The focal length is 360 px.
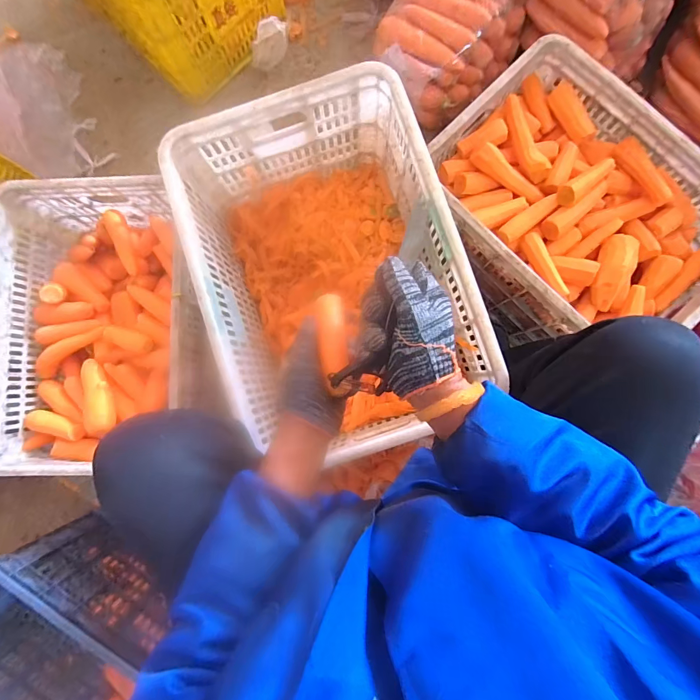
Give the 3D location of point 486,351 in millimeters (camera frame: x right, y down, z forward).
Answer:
(216, 3, 562)

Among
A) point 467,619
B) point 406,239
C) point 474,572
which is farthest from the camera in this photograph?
point 406,239

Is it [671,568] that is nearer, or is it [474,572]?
[474,572]

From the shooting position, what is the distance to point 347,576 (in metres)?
0.246

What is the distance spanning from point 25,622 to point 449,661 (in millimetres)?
1159

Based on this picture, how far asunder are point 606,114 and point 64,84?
1319 millimetres

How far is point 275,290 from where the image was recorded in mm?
856

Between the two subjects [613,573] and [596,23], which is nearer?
[613,573]

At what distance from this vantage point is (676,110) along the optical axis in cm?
89.5

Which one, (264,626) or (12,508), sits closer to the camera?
(264,626)

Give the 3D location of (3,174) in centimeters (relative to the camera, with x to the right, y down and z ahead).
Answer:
(-82.8, -41.9, 85.2)

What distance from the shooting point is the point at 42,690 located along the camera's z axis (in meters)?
0.791

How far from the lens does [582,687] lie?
0.501 feet

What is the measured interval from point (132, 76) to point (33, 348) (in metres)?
0.821

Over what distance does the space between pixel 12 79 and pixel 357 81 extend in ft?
3.401

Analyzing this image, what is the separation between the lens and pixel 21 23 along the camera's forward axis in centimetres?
100.5

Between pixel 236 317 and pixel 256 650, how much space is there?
54.7 centimetres

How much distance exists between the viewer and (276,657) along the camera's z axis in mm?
215

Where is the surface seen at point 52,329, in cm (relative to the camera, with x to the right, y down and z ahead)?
(-60.3, -4.2, 72.2)

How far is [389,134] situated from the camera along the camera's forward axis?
0.707 metres

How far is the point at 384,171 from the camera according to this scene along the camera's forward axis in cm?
80.5

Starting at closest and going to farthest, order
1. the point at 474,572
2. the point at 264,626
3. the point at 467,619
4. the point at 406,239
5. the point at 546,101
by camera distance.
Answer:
the point at 467,619, the point at 474,572, the point at 264,626, the point at 406,239, the point at 546,101

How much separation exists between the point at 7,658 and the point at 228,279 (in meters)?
1.019
